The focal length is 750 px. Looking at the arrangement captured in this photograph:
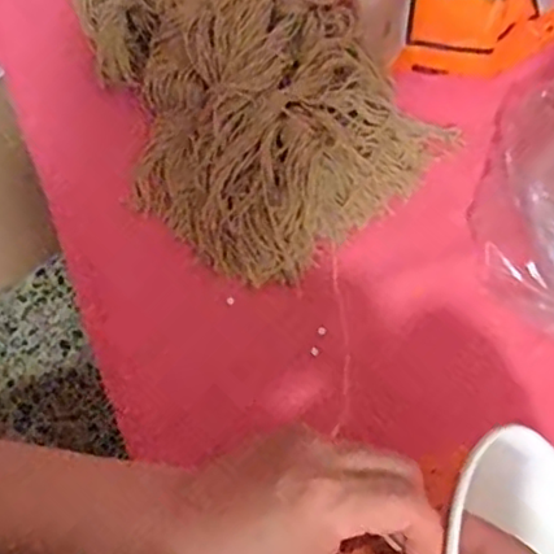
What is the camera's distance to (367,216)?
0.563 meters

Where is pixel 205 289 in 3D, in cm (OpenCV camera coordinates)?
(-5.4, 1.0, 56.2)

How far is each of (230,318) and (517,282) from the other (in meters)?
0.207

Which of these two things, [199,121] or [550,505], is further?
[199,121]

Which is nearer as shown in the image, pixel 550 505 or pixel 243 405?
pixel 550 505

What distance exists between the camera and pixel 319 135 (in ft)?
1.749

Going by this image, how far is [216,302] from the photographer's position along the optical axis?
0.563 meters

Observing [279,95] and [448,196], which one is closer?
[279,95]

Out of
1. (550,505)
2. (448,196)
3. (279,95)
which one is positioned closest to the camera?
(550,505)

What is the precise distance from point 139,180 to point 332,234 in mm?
154

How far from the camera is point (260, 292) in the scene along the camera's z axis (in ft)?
1.830

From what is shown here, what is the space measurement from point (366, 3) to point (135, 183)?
24.2 centimetres

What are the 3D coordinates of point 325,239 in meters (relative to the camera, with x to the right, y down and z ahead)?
(0.035, -0.028, 0.556)

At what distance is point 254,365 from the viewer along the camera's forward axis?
562 mm

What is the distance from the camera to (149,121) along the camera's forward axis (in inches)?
22.71

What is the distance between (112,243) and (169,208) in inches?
2.28

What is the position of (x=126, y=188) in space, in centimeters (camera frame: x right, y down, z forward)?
(-11.8, -6.9, 58.6)

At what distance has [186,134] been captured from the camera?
21.94 inches

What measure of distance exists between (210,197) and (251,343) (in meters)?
0.112

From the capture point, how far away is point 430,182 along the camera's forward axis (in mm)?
578

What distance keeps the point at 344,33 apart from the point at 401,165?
106 millimetres

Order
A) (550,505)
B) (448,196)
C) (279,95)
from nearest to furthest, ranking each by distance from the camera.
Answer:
(550,505)
(279,95)
(448,196)

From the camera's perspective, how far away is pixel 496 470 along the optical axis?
0.418 metres
